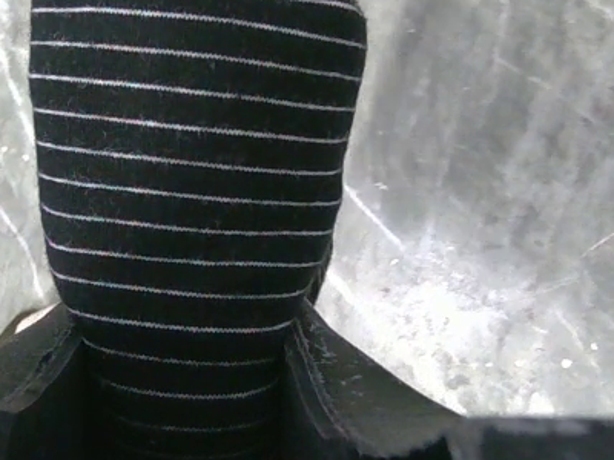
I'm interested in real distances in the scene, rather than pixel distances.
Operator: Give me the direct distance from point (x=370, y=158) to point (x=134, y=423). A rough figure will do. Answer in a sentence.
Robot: A string stretched from point (x=370, y=158) to point (x=134, y=423) would measure 170 mm.
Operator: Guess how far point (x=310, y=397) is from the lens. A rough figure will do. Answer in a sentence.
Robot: The distance between the camera and point (x=310, y=397) comes out to 81 mm.
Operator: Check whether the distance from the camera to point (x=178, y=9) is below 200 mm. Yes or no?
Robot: Yes
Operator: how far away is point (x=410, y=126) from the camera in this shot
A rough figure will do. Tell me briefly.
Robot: Along the camera's viewing axis, point (x=410, y=126) is 250 mm out.
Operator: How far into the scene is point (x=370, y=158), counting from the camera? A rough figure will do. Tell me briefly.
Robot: By my estimate, point (x=370, y=158) is 258 mm from the camera.
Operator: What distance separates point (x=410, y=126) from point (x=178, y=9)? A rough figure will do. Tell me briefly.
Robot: Between point (x=410, y=126) and point (x=178, y=9), the distance is 169 mm.
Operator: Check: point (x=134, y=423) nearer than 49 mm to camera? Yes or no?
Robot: No
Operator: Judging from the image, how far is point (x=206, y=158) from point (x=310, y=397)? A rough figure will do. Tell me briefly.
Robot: The Euclidean distance from point (x=206, y=158) to point (x=310, y=397) measures 37 mm.
